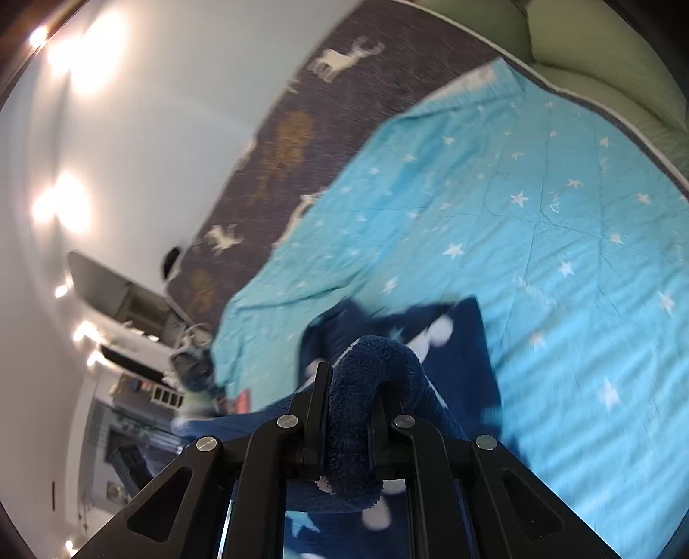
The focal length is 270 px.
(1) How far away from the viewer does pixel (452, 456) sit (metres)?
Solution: 0.064 m.
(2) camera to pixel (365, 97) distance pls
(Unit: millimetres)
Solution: 584 mm.
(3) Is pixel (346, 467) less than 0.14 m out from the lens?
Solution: Yes.
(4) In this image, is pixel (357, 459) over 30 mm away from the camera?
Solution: Yes.
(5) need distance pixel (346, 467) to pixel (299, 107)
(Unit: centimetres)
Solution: 98.9 cm.
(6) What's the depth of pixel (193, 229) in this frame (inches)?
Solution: 50.2 in.
